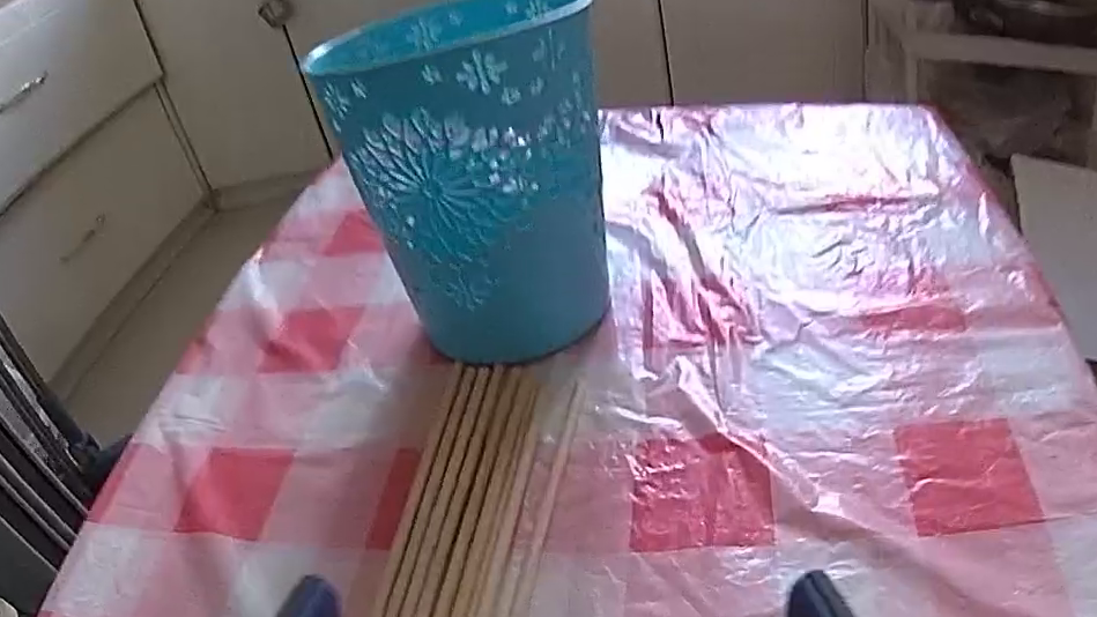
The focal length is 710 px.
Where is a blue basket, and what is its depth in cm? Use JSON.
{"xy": [458, 108], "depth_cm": 24.7}
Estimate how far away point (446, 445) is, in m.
0.30
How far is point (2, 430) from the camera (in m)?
0.48
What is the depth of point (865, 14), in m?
1.02
